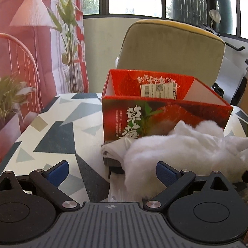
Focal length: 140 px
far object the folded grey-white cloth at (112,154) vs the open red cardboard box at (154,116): the open red cardboard box
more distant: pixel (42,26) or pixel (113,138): pixel (42,26)
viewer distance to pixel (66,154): 30 centimetres
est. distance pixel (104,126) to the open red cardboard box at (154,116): 10 centimetres
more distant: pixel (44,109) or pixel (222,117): pixel (44,109)
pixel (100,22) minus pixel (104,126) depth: 101 centimetres
